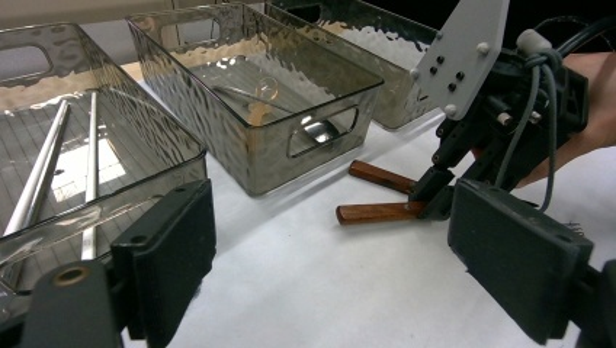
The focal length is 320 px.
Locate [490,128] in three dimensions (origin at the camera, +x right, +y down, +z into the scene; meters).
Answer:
(0.132, -0.033, 0.227)

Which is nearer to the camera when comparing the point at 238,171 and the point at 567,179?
the point at 238,171

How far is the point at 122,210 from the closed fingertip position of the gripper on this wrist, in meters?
0.134

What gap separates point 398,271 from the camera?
0.787 ft

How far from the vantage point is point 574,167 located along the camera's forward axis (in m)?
0.367

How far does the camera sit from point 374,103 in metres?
0.310

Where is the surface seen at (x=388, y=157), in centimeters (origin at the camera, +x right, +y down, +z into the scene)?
(8.7, -1.9, 34.1)

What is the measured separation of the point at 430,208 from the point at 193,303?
19.9 centimetres

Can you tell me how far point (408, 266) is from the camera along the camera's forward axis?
24.4 cm

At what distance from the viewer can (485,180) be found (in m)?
0.218

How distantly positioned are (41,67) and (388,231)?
38.9 centimetres

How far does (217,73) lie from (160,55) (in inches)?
4.85

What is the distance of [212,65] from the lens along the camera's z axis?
1.458 feet

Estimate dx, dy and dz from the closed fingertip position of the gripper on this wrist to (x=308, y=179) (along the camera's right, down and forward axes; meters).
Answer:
(-0.009, -0.003, 0.189)

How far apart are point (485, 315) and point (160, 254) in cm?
23.6

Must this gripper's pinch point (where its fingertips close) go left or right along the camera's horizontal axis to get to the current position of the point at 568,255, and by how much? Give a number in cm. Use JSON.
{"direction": "right", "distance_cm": 3.9}

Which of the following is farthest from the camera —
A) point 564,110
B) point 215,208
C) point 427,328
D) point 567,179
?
point 567,179

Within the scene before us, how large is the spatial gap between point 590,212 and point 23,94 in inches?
23.39

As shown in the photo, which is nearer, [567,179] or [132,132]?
[132,132]

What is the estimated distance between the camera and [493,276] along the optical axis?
2.98 inches

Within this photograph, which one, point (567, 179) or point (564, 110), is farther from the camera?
point (567, 179)

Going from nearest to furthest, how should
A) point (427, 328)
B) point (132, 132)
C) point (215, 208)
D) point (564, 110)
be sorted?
point (564, 110)
point (427, 328)
point (215, 208)
point (132, 132)

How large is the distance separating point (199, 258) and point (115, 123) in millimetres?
302

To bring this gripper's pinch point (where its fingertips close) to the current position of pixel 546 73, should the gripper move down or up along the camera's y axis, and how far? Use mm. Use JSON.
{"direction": "up", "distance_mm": 65}

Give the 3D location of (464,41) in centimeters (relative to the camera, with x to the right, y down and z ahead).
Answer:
(9.4, -8.0, 18.8)

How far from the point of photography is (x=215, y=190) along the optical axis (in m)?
0.280

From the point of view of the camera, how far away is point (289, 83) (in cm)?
41.9
